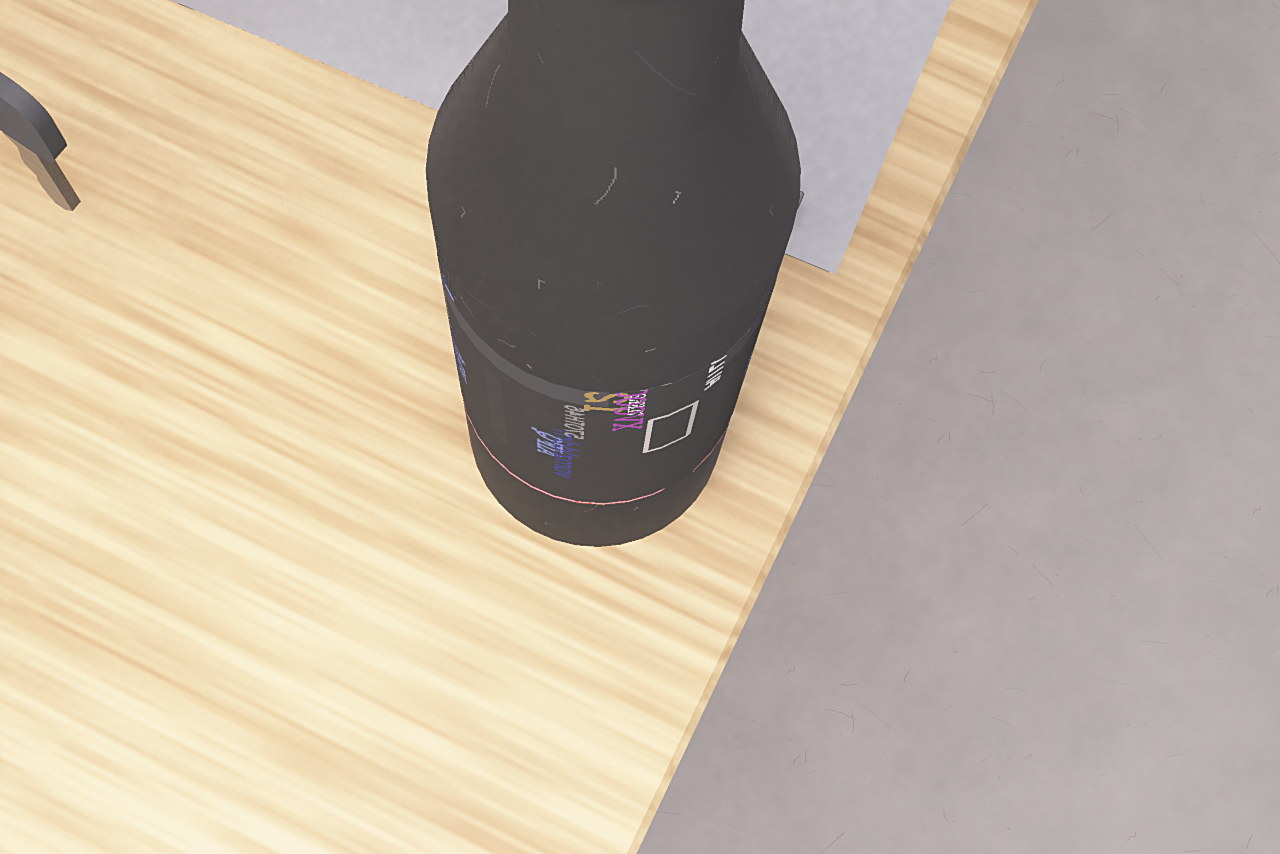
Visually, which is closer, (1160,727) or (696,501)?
(696,501)

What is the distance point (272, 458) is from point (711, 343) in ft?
0.516

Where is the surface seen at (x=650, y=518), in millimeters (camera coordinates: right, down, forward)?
(2, 20, 378)

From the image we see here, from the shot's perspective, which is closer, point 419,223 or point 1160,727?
point 419,223

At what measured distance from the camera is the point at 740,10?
0.705 ft

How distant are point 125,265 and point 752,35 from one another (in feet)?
0.547

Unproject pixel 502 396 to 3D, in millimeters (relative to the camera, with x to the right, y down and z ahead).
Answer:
(-25, -6, 306)

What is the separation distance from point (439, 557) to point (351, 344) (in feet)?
0.186

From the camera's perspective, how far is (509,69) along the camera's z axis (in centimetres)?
23.2

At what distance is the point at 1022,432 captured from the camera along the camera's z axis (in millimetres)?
1216

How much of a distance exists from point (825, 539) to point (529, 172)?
0.966 meters

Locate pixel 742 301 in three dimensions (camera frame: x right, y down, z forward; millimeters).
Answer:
(16, -20, 265)

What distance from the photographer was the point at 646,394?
0.940ft

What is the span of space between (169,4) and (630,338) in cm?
22.6

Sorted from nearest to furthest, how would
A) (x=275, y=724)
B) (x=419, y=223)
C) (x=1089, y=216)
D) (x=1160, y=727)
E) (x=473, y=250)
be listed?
(x=473, y=250)
(x=275, y=724)
(x=419, y=223)
(x=1160, y=727)
(x=1089, y=216)

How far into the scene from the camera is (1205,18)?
4.339 ft

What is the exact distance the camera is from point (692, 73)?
0.705 ft

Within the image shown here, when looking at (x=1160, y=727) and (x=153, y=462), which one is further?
(x=1160, y=727)

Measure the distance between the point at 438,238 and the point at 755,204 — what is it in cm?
5.2

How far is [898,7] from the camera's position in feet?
1.439

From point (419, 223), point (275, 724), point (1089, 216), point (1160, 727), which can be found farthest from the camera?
point (1089, 216)

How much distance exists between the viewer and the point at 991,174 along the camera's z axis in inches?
50.18

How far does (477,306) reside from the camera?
0.271 metres
